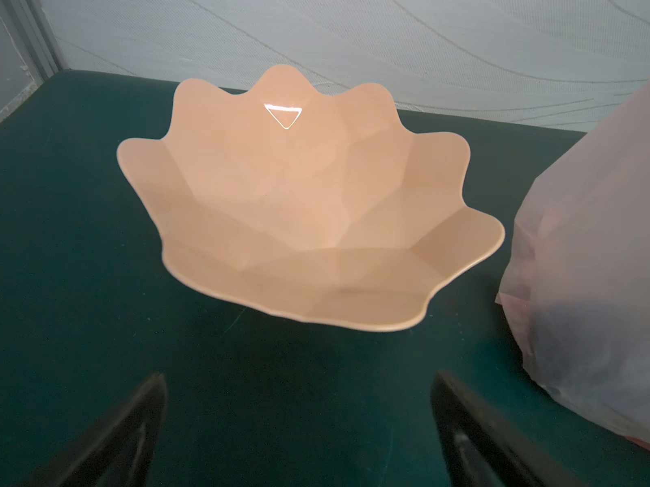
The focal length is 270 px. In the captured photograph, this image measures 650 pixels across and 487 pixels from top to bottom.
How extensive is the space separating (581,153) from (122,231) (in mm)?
316

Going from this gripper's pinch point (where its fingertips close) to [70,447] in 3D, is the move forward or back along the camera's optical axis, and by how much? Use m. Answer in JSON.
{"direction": "back", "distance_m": 0.038}

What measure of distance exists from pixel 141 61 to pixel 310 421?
42.0cm

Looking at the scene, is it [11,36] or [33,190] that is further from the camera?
[11,36]

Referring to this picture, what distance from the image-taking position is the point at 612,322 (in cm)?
15.4

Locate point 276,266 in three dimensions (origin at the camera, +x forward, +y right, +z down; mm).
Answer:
(192, -35, 15)

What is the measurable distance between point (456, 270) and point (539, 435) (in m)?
0.11

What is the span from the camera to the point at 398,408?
0.554 feet

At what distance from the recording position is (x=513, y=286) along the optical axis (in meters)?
0.21

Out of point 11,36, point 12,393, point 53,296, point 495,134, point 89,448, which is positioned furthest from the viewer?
point 495,134

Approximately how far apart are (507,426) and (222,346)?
143 mm

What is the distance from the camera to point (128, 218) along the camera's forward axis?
204 millimetres

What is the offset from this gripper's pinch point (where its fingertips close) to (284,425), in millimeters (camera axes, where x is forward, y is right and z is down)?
(56, -12, 44)

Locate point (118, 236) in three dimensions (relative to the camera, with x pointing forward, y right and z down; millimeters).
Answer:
(192, -157, -5)

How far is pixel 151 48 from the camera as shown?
315mm

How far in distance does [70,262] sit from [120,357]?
0.261 ft

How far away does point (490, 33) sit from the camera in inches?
14.36

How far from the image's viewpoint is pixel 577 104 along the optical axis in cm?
45.0

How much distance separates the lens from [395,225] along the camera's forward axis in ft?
0.78

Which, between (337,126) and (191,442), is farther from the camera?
(337,126)

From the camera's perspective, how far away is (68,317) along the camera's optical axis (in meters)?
0.15

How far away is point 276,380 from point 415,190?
18.6cm

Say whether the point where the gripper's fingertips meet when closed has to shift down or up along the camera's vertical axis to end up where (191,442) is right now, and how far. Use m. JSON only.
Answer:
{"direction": "down", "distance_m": 0.047}

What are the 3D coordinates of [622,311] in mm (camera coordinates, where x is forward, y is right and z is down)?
(150, 146, 31)

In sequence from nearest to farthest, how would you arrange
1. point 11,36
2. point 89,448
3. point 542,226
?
point 89,448
point 542,226
point 11,36

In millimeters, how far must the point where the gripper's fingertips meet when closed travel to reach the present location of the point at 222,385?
82
